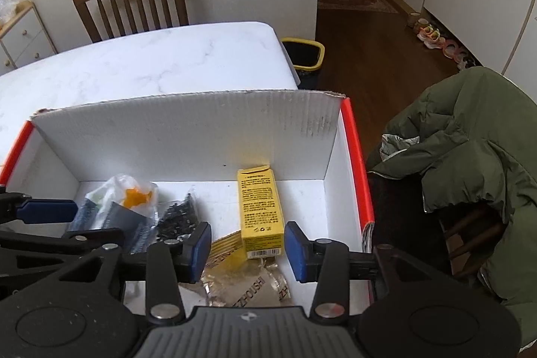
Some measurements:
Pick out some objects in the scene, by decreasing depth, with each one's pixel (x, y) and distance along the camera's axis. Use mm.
1. shoe: [424, 33]; 1648 mm
2. shoe: [434, 41]; 1596 mm
3. shoe: [450, 46]; 1569 mm
4. shoe: [460, 54]; 1488 mm
5. shoe: [468, 62]; 1418 mm
6. black yellow trash can: [306, 56]; 1205 mm
7. clear plastic bag: [127, 204]; 224 mm
8. yellow box: [262, 223]; 199 mm
9. brown plastic snack package: [228, 279]; 186 mm

